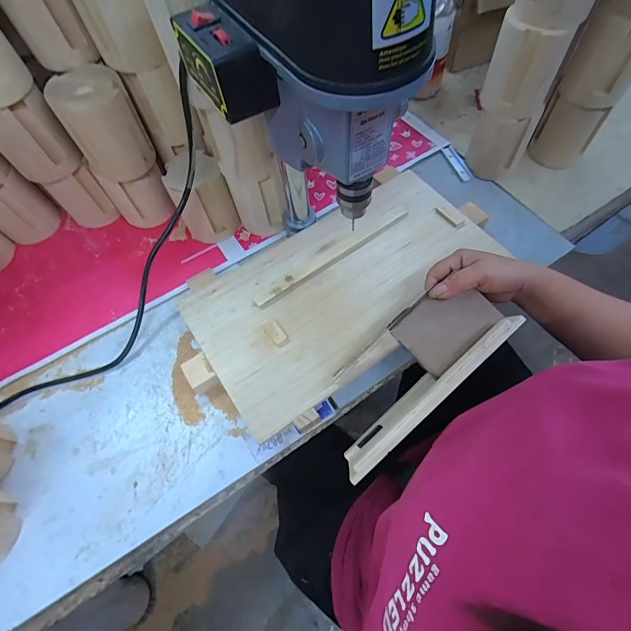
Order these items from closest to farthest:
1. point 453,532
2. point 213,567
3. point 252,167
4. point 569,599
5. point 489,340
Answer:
point 569,599 < point 453,532 < point 489,340 < point 252,167 < point 213,567

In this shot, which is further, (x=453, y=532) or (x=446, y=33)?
(x=446, y=33)

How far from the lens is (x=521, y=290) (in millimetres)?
386

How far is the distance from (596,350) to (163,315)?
0.512 meters

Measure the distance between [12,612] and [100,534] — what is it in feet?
0.298

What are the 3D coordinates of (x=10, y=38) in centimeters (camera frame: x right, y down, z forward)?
(-32.1, -29.2, 40.1)

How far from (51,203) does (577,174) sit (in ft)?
2.634

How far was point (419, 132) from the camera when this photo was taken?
629 mm

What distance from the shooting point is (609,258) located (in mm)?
1319

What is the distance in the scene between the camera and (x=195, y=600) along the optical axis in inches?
36.09

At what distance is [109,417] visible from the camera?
0.439 m

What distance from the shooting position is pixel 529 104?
475 millimetres

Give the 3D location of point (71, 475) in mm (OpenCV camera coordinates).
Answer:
(-267, 176, 410)

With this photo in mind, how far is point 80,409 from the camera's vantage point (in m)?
0.447

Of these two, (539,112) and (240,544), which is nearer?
(539,112)

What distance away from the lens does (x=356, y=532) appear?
43.2cm

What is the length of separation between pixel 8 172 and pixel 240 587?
0.997 meters

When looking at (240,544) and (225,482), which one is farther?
(240,544)

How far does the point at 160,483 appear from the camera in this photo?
1.308 feet

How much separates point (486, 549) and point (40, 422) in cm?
48.6

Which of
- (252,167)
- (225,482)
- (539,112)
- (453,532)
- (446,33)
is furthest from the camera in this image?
(446,33)

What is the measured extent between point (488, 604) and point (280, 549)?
0.389 metres

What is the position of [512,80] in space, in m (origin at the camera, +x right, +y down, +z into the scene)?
(0.245, -0.291, 0.450)
